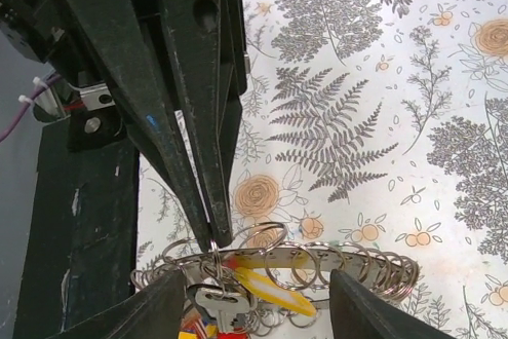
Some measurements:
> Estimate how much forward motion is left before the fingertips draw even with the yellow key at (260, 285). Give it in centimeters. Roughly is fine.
1
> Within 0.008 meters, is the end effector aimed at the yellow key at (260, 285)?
Nope.
